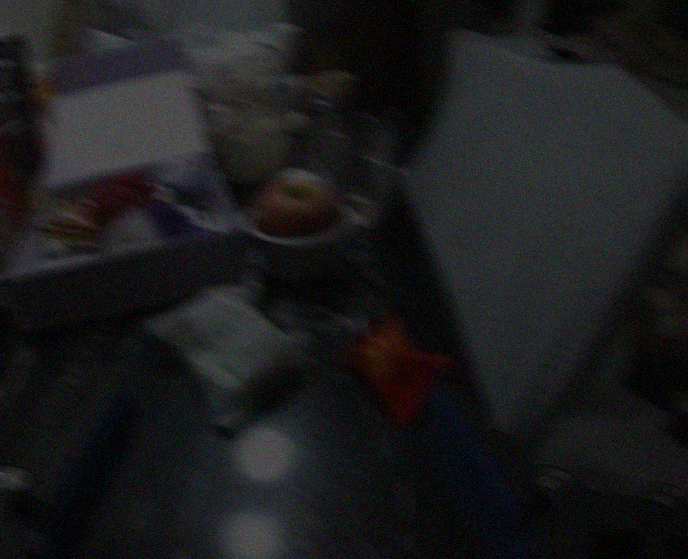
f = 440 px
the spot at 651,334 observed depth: 118.3cm
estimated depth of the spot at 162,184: 45.0cm
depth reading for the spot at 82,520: 7.0cm
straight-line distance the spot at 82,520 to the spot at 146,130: 58.0cm
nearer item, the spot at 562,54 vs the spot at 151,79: The spot at 151,79
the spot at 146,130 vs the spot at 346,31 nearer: The spot at 146,130
